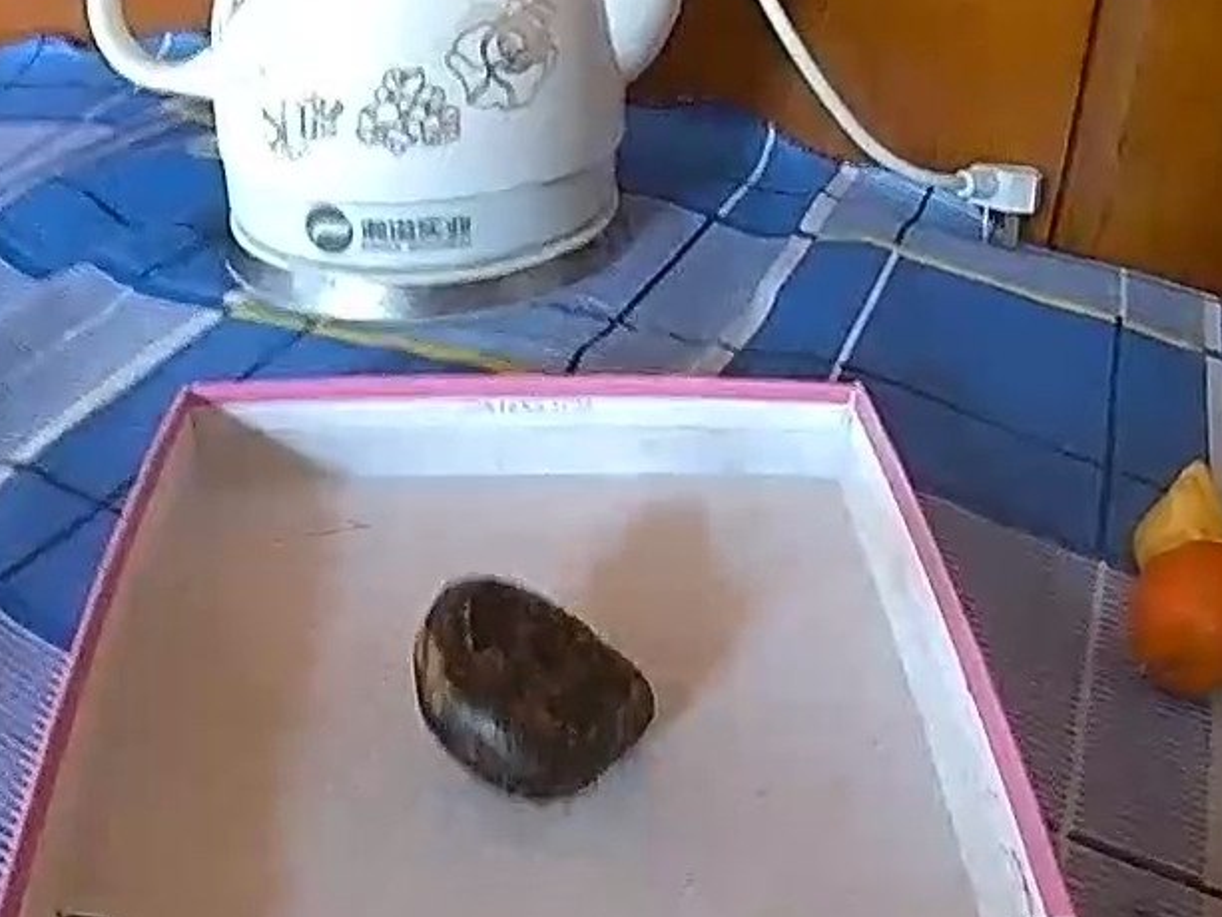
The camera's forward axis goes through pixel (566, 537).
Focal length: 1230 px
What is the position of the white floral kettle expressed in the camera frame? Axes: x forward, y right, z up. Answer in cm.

(35.6, -4.7, 16.2)

